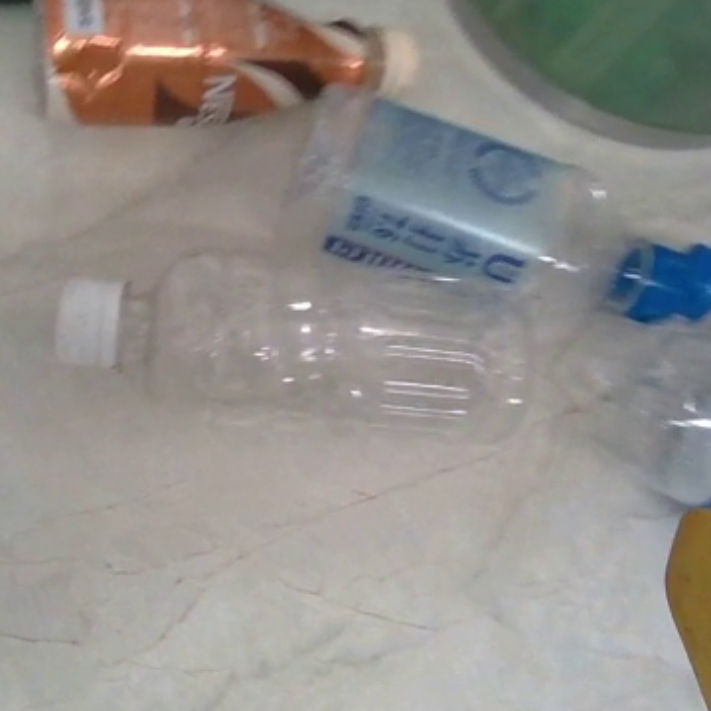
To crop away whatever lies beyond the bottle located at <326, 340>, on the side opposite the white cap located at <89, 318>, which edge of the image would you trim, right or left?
Right.
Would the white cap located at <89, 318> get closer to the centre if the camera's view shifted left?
Yes.
